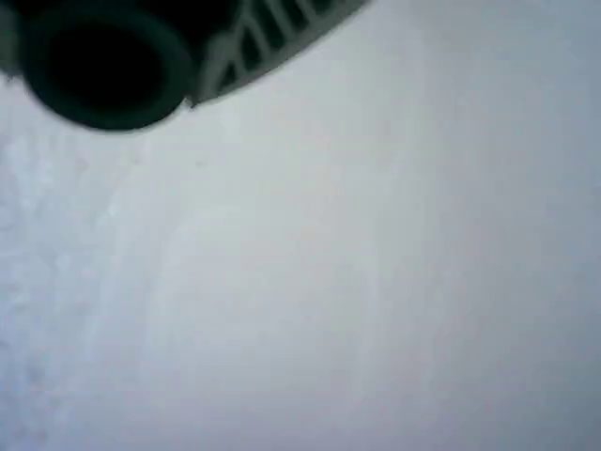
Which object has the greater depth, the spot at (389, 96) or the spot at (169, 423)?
spot at (169, 423)
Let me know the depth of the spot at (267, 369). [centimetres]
27.6
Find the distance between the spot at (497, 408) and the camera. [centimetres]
27.4
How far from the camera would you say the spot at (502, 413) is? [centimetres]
27.5
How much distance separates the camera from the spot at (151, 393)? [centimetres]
28.5
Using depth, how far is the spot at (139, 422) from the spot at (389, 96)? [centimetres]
26.4
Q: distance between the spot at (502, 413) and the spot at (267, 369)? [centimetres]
15.4
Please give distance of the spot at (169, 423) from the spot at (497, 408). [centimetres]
21.6
